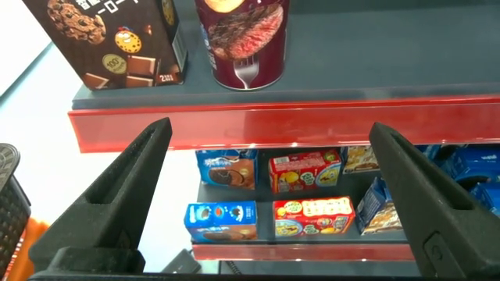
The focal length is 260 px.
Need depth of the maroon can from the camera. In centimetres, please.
~17.1 cm
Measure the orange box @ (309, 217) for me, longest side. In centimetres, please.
~15.0 cm
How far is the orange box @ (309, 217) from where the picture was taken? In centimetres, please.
~47.7 cm
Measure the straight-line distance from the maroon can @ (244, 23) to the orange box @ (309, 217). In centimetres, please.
~39.5 cm
